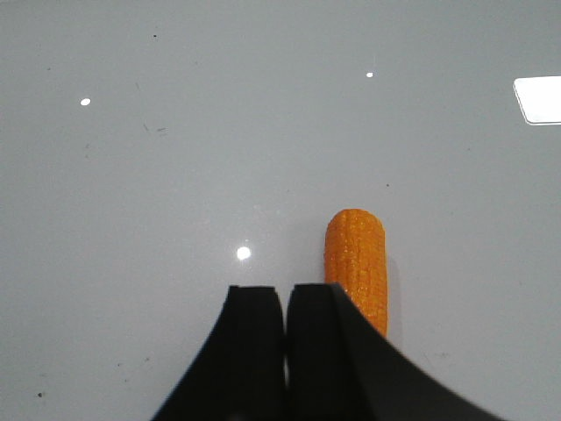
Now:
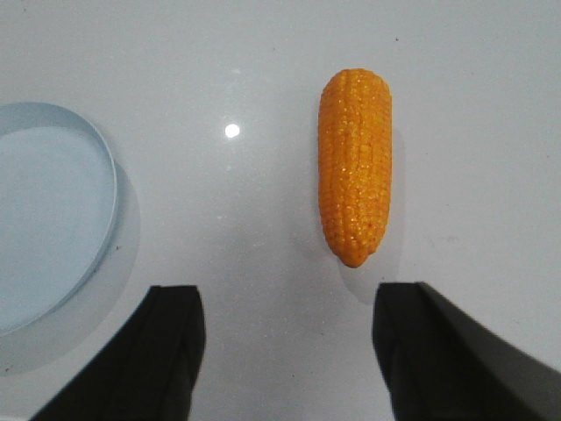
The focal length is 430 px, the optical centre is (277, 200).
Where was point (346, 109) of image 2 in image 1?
[347, 240]
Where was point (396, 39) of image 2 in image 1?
[387, 185]
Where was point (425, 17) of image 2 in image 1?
[409, 169]
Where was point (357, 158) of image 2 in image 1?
[357, 281]
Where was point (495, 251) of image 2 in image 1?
[483, 368]
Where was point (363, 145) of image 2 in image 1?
[361, 270]
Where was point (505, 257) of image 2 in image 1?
[492, 374]
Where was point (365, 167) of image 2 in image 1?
[364, 289]
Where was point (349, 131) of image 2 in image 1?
[349, 258]
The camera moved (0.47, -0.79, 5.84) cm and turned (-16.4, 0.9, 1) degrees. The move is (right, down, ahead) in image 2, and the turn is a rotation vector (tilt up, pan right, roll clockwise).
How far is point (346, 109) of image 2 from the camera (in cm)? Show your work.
In image 1: (347, 240)
Lens distortion: small
Corrected for the turn = (347, 240) rotated by (16.4, -0.9, -1) degrees = (341, 115)
Parallax in y = 115 - 109 = 6 px, too small to triangulate
Depth ~ 27.9 cm
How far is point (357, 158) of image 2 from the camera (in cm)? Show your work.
In image 1: (357, 281)
Lens distortion: small
Corrected for the turn = (357, 281) rotated by (16.4, -0.9, -1) degrees = (349, 155)
Parallax in x = 349 - 357 = -8 px, too small to triangulate
Depth ~ 26.7 cm
